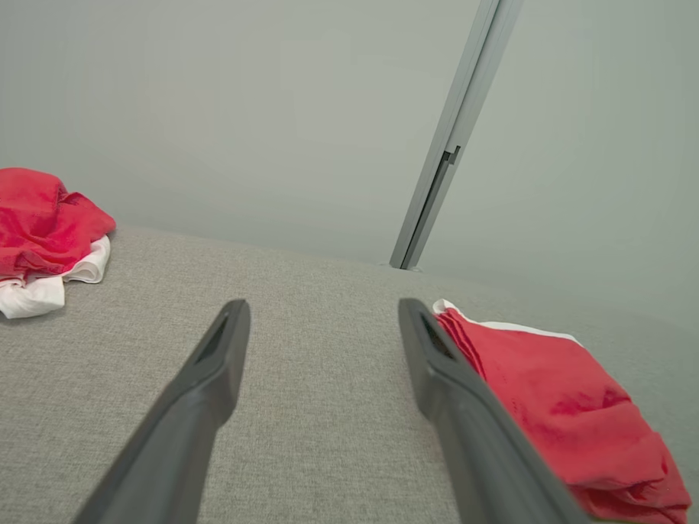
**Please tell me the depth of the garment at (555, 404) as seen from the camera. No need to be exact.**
0.23 m

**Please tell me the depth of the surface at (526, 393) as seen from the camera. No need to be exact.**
0.23 m

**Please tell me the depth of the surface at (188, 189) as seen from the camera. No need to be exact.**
0.67 m

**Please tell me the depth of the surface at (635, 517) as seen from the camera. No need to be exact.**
0.23 m

